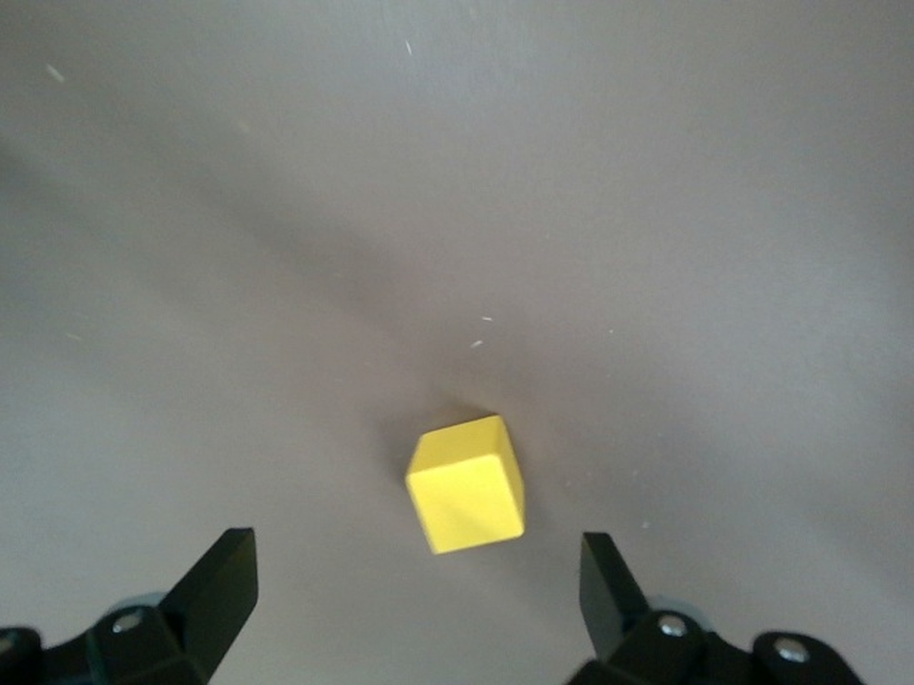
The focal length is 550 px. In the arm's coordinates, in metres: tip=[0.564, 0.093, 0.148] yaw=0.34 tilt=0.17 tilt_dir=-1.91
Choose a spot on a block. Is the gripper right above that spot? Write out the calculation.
Block: at (467, 487)
Spot straight below the gripper: (468, 383)
Error right in the picture ≈ 0.004 m
Error up in the picture ≈ -0.037 m
Picture right, in the arm's axes = (cos(yaw), sin(yaw)) = (cos(0.34), sin(0.34)) = (0.943, 0.333)
Picture up, in the arm's axes = (-sin(yaw), cos(yaw)) = (-0.333, 0.943)
Move = error right * picture right + error up * picture up = 0.004 * (0.943, 0.333) + (-0.037) * (-0.333, 0.943) = (0.016, -0.034) m
Target = tip + move = (0.564, 0.093) + (0.016, -0.034) = (0.580, 0.059) m
Distance to move = sqrt(0.016^2 + (-0.034)^2) = 0.038 m
Lined up (within 0.02 m)? 0.038 >= 0.02, so no
